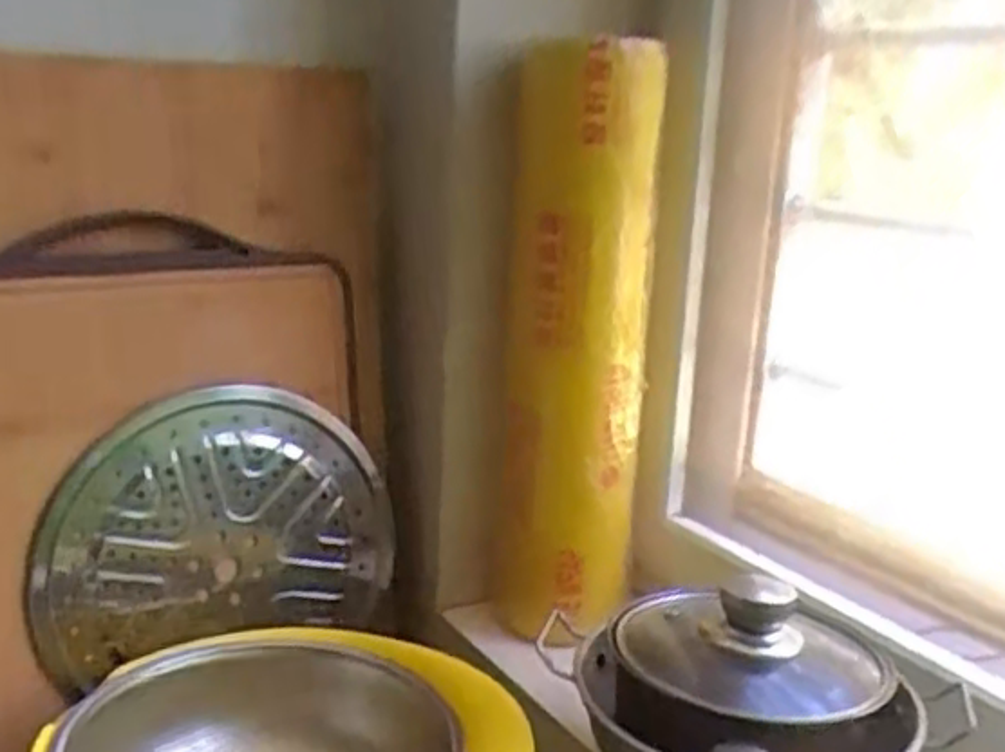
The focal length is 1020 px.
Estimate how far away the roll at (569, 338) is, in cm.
68.9
